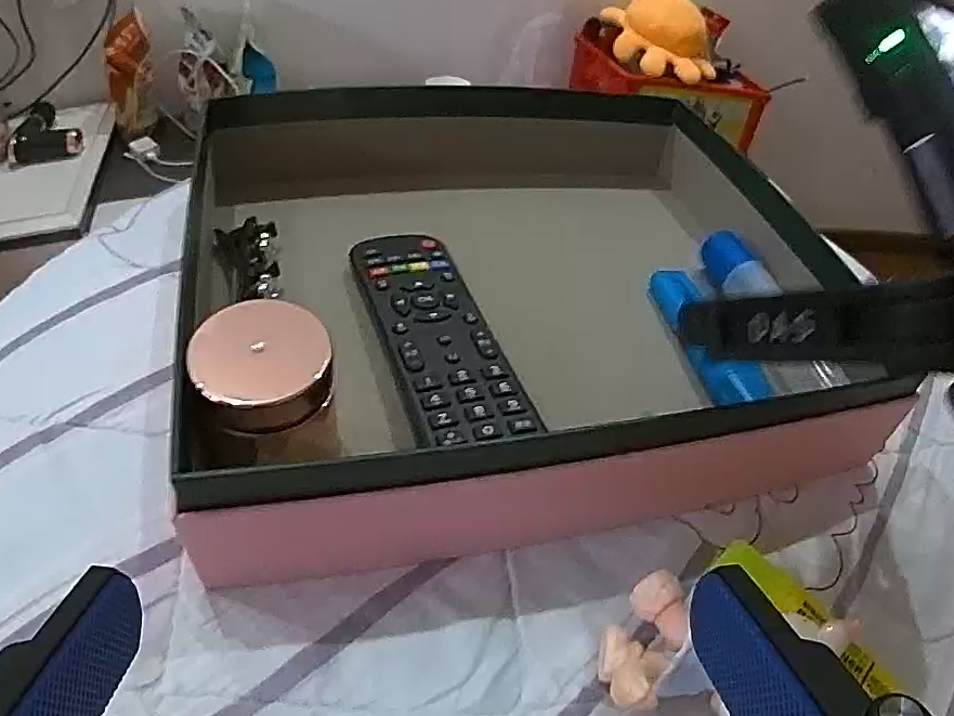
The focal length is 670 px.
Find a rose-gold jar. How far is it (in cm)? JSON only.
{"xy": [260, 363], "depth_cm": 19.2}
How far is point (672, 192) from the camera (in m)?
0.378
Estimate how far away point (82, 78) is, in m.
0.971
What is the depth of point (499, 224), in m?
0.340
